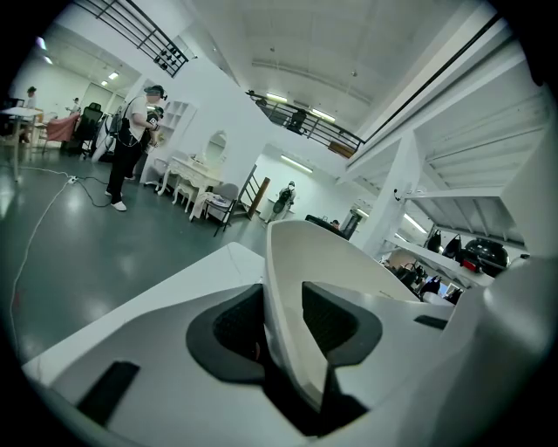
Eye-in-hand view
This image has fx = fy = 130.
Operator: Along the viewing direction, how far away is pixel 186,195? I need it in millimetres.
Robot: Somewhere near 2152 mm.
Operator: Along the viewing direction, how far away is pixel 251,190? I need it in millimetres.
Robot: Somewhere near 3492 mm.
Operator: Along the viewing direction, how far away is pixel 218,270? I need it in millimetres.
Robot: Somewhere near 340 mm.
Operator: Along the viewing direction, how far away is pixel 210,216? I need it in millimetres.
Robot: Somewhere near 2279 mm.
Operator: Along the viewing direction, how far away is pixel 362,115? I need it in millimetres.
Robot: Somewhere near 3232 mm.
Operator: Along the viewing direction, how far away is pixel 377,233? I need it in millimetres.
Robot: Somewhere near 1049 mm.
